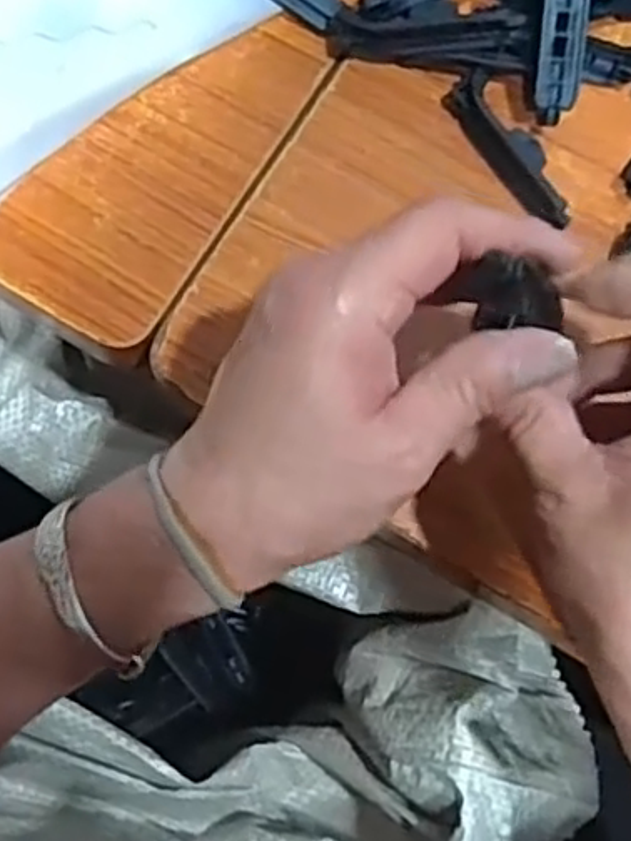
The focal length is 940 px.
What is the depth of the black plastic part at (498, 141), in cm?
39.7
